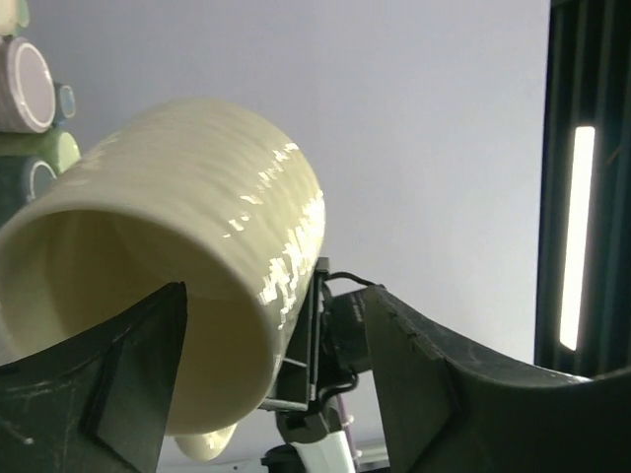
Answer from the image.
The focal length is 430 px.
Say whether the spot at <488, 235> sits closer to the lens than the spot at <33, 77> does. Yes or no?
no
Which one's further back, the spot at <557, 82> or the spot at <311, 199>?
the spot at <557, 82>
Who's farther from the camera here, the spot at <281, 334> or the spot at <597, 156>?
the spot at <597, 156>
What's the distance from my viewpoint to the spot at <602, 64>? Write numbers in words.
one hundred ninety-two centimetres
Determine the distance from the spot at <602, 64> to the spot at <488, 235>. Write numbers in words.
one hundred sixty centimetres
